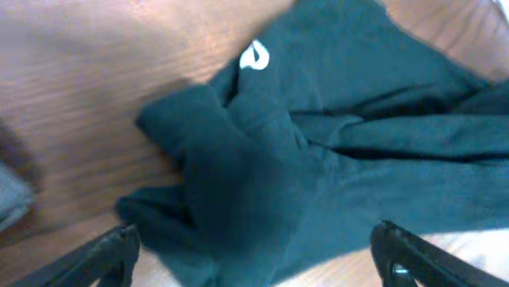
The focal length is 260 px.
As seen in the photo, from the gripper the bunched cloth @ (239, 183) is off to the left.
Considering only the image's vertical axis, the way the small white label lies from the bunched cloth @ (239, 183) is up.
